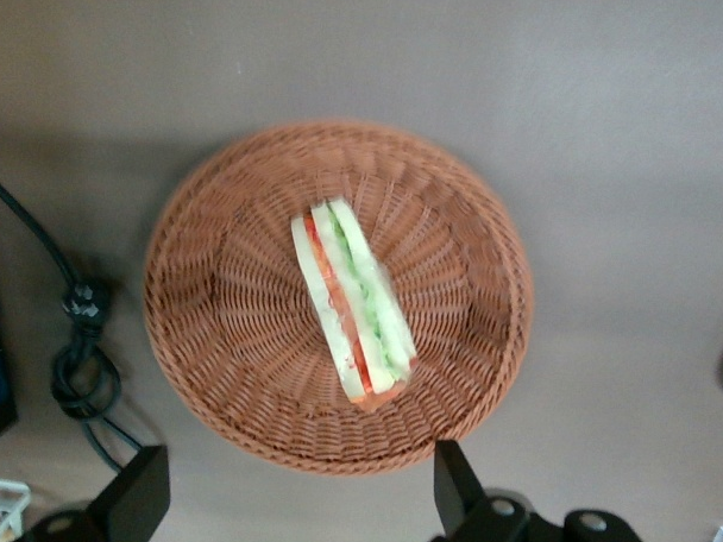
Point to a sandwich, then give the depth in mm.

(350, 300), 305 mm

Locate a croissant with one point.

No croissant in view.

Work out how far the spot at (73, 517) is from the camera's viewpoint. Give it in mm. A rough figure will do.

107 mm.

